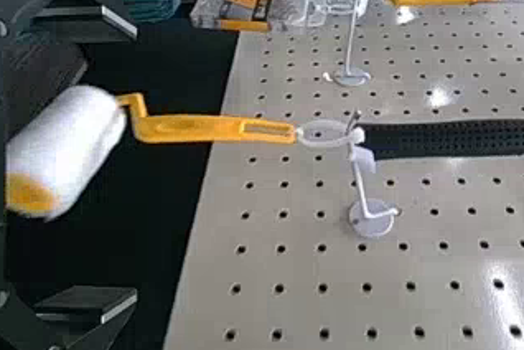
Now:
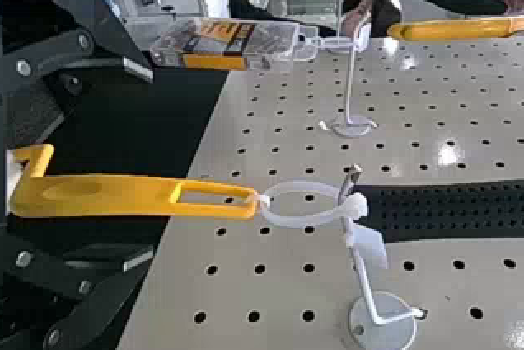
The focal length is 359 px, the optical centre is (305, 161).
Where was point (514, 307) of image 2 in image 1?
[460, 208]
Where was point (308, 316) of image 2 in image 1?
[320, 214]
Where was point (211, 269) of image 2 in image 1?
[249, 185]
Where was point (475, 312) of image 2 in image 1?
[433, 212]
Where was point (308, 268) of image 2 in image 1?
[319, 183]
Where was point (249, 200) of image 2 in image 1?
[289, 132]
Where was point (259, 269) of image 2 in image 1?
[284, 185]
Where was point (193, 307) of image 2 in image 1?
[240, 209]
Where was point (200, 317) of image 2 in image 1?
[245, 215]
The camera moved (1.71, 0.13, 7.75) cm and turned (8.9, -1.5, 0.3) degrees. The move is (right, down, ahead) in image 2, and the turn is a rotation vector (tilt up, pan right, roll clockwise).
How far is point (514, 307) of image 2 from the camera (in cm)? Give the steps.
Match in image 1: (460, 208)
Lens distortion: small
Corrected for the turn = (460, 208) rotated by (-8.9, 1.5, -0.3) degrees = (477, 266)
Parallax in y = 266 − 307 = -41 px
Pixels from centre = 266 − 161 = 105 px
Depth = (focal length × move down − pixels from centre × move ahead) ÷ parallax = (359 × 0.13 − 105 × 7.75) ÷ (-41) = (46.67 − 813.75) ÷ (-41) = -767.08 ÷ (-41) = 18.7 cm
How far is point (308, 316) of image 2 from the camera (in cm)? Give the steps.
Match in image 1: (320, 214)
Lens distortion: small
Corrected for the turn = (320, 214) rotated by (-8.9, 1.5, -0.3) degrees = (331, 273)
Parallax in y = 273 − 316 = -43 px
Pixels from centre = 273 − 161 = 112 px
Depth = (focal length × move down − pixels from centre × move ahead) ÷ parallax = (359 × 0.13 − 112 × 7.75) ÷ (-43) = (46.67 − 868) ÷ (-43) = -821.33 ÷ (-43) = 19.1 cm
